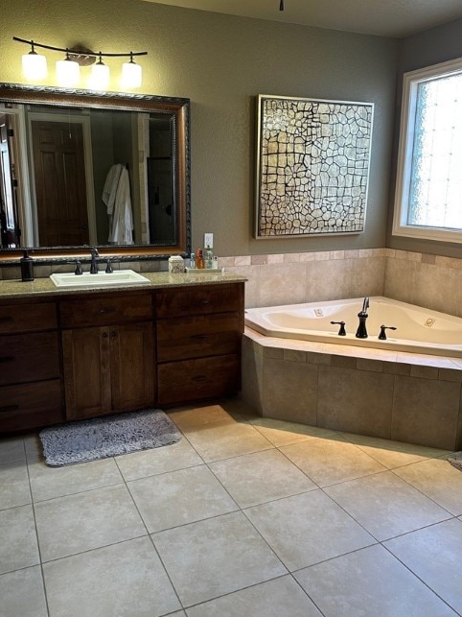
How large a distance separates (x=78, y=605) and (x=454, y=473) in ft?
6.11

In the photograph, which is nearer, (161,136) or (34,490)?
(34,490)

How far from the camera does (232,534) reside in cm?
208

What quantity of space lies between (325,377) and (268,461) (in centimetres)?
63

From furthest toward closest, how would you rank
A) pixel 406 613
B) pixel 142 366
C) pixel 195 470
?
pixel 142 366 > pixel 195 470 > pixel 406 613

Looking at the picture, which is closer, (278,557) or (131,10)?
(278,557)

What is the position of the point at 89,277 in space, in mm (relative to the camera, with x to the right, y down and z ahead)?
(-889, -194, 3113)

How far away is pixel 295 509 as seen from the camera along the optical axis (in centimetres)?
225

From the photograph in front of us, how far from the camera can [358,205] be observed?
4036 millimetres

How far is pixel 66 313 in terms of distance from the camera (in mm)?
2808

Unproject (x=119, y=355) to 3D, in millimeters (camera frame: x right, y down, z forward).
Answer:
(-673, 281, 2997)

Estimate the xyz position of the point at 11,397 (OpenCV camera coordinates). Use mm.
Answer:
(-1220, 495, 2778)

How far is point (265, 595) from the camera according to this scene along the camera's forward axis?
5.82 ft

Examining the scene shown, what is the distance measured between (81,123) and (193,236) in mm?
1045

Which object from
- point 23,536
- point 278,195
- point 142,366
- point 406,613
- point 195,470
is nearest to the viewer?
point 406,613

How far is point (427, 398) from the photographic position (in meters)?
2.79

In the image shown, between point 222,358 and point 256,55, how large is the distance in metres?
2.16

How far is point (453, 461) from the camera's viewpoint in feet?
8.74

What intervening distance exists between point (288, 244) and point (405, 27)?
1.82 meters

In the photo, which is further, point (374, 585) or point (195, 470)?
point (195, 470)

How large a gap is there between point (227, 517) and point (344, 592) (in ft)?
1.90

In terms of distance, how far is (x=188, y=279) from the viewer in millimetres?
3157

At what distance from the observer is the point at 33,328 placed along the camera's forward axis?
2753 mm
